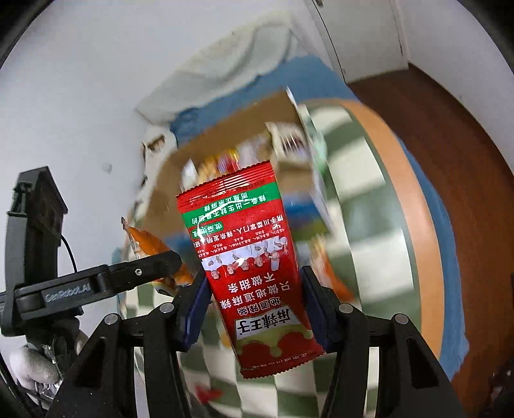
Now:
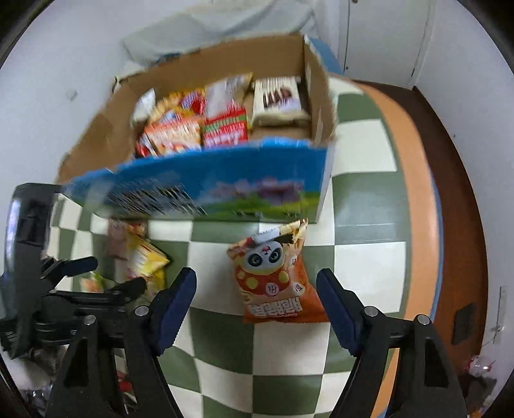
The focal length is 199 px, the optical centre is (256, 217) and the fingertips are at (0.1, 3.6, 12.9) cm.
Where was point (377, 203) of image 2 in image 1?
[376, 209]
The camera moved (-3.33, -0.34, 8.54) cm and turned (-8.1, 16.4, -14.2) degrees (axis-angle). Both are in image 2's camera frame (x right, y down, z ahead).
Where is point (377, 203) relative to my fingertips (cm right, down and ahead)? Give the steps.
Same point in image 1: (376, 209)
Lens distortion: noticeable, but triangulation still works here
Corrected for the turn = (376, 209) rotated by (8.1, -16.4, 14.2) degrees = (311, 203)
Parallax in x = 311 - 377 = -66 px
Pixels from centre = 311 - 256 = 55 px
Depth = (focal length × move right - pixels from centre × move ahead) / parallax = (199 × (-3.33) - 55 × 8.54) / (-66) = (-662.67 - 469.7) / (-66) = -1132.37 / (-66) = 17.2 cm
Right of the camera ≈ 12.2 cm
Down from the camera ≈ -1.4 cm
Offset = (right, down, depth) - fingertips = (12.2, -1.4, 17.2) - (0.1, 3.6, 12.9) = (12.1, -5.0, 4.3) cm
Between the fingers? no
